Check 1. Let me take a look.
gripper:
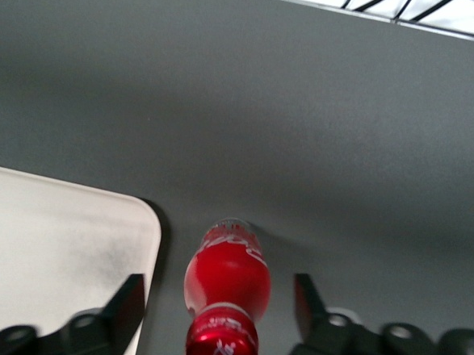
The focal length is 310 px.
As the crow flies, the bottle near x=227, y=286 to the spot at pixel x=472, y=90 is 30 cm.
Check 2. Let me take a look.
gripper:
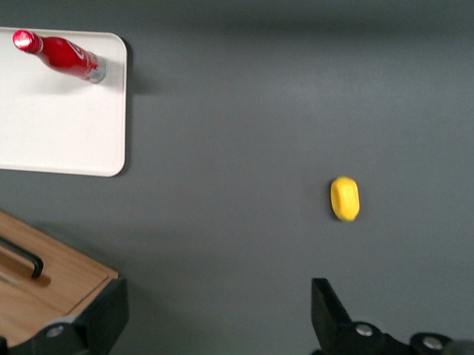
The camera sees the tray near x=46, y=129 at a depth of 59 cm.
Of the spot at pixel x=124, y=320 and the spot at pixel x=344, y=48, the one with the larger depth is the spot at pixel x=344, y=48.
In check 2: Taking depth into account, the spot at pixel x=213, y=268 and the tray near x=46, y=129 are 42 cm apart.
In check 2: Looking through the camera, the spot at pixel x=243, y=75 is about 58 cm away.
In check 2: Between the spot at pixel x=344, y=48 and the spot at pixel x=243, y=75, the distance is 19 cm.
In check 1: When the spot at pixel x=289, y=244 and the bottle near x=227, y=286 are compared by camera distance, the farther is the spot at pixel x=289, y=244.
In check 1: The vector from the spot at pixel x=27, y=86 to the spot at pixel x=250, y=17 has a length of 22 cm.
